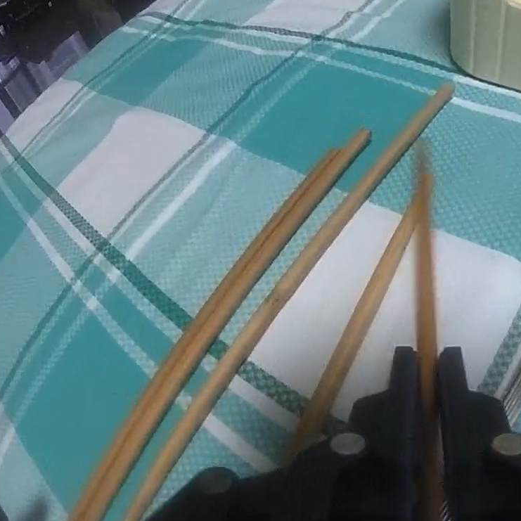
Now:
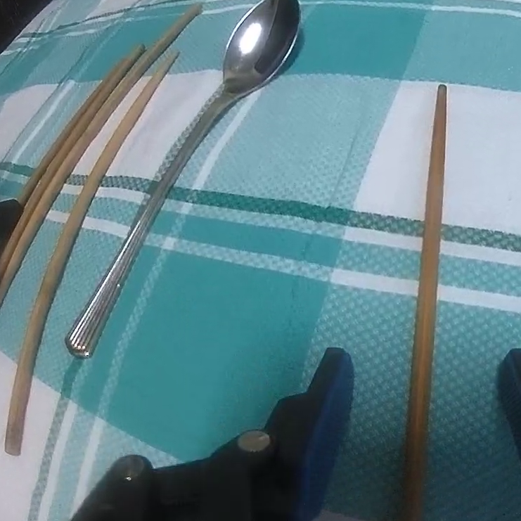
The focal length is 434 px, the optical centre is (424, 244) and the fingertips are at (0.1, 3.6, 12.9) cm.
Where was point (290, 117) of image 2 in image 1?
out of view
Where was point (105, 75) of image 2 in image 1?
[305, 166]
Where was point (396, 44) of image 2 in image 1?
out of view
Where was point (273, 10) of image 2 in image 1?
out of view
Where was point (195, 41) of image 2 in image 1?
[456, 163]
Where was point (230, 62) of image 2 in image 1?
out of view
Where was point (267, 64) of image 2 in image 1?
out of view
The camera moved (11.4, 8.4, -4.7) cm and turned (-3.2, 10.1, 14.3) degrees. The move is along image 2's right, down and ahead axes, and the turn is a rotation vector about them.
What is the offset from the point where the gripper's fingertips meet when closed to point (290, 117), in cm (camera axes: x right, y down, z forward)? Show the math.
Same point in image 1: out of view, so can't triangulate
Depth by eye ≈ 17.7 cm
Right of the camera ≈ -5.9 cm
Down from the camera ≈ -5.5 cm
Offset = (right, down, depth) − fingertips = (-5.9, -5.5, 17.7) − (0.1, 3.6, 12.9) = (-6.0, -9.1, 4.8) cm
If I closed now, would that point be between the fingertips? no
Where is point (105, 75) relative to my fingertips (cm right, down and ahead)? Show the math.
Same point in image 1: (305, 166)
Lens distortion: too large to triangulate
Depth by eye ≈ 20.9 cm
Right of the camera ≈ -20.8 cm
Down from the camera ≈ -11.0 cm
Offset = (right, down, depth) − fingertips = (-20.8, -11.0, 20.9) − (0.1, 3.6, 12.9) = (-20.9, -14.6, 8.0) cm
If I closed now, would that point be between the fingertips? no
